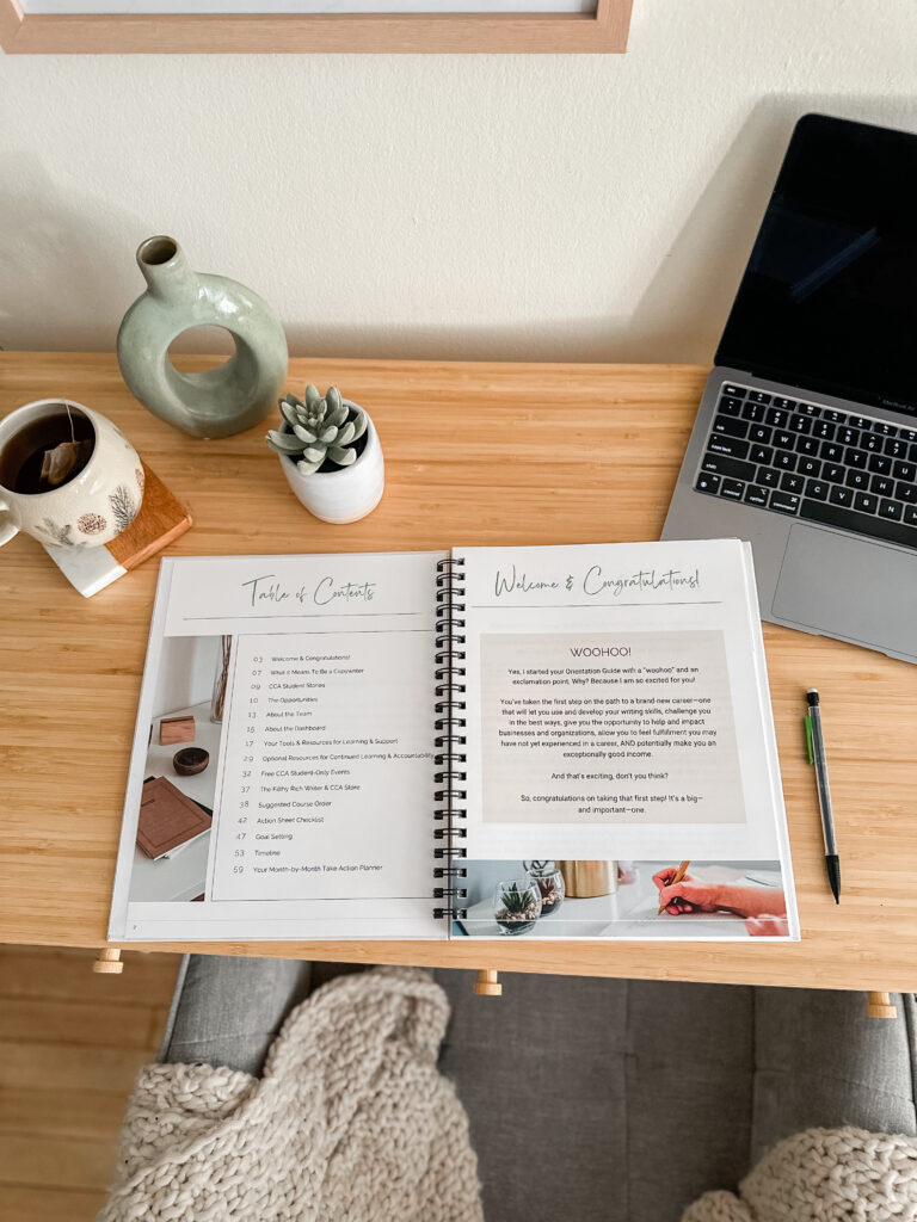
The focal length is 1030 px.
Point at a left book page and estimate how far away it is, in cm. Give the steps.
Position in the image: (285, 754)
Edge pixels: (248, 937), (321, 556)
Size in the image = sqrt((321 - 248)^2 + (937 - 556)^2) = 388 px
Actual size ≈ 27.1 cm
Distance = focal length * actual size / size in the image = 1030 * 27.1 / 388 = 71.9 cm
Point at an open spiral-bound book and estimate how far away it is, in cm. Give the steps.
Position in the image: (456, 751)
Edge pixels: (134, 760), (774, 741)
Size in the image = sqrt((774 - 134)^2 + (760 - 741)^2) = 640 px
Actual size ≈ 44.1 cm
Distance = focal length * actual size / size in the image = 1030 * 44.1 / 640 = 71.0 cm
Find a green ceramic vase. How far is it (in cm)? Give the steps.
Position in the image: (182, 313)
Edge pixels: (137, 252), (252, 425)
Size in the image = sqrt((252 - 137)^2 + (425 - 252)^2) = 208 px
Actual size ≈ 14.7 cm
Distance = focal length * actual size / size in the image = 1030 * 14.7 / 208 = 72.8 cm
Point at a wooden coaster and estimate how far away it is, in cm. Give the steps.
Position in the image: (128, 543)
Edge pixels: (69, 582), (177, 503)
Size in the image = sqrt((177 - 69)^2 + (582 - 503)^2) = 134 px
Actual size ≈ 10.1 cm
Distance = focal length * actual size / size in the image = 1030 * 10.1 / 134 = 77.6 cm
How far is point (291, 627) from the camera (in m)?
0.752
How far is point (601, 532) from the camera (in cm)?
77.6
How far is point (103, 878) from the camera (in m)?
0.698
